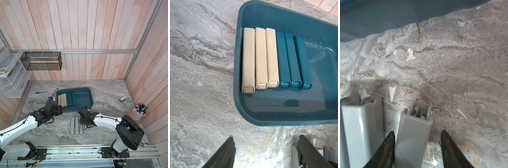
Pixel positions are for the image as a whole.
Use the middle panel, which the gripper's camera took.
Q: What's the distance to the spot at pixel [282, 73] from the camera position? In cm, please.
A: 20.9
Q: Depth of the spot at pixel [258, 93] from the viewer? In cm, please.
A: 22.7
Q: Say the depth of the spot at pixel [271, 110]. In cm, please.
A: 22.1
